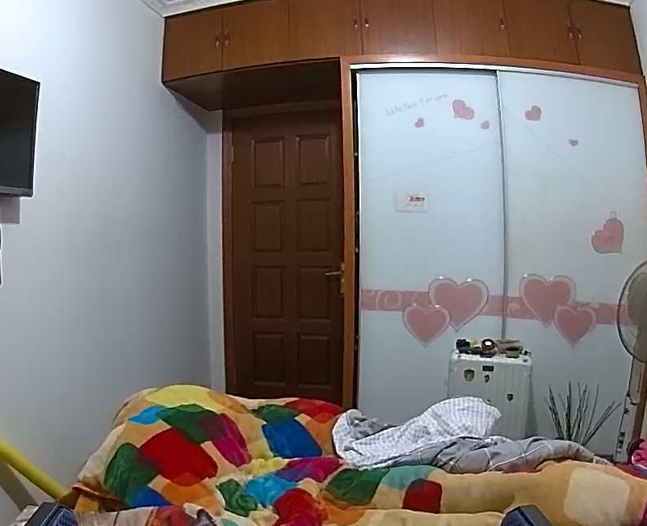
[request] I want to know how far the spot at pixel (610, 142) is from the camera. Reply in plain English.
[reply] Along the camera's viewing axis, the spot at pixel (610, 142) is 2.14 m out.
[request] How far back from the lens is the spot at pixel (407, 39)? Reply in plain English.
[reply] The distance from the camera to the spot at pixel (407, 39) is 2.33 m.
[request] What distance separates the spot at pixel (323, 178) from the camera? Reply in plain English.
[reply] From where the picture was taken, the spot at pixel (323, 178) is about 3.07 m away.
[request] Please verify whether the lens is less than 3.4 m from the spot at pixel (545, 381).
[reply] yes
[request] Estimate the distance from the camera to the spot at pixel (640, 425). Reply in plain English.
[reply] Looking through the camera, the spot at pixel (640, 425) is about 2.03 m away.
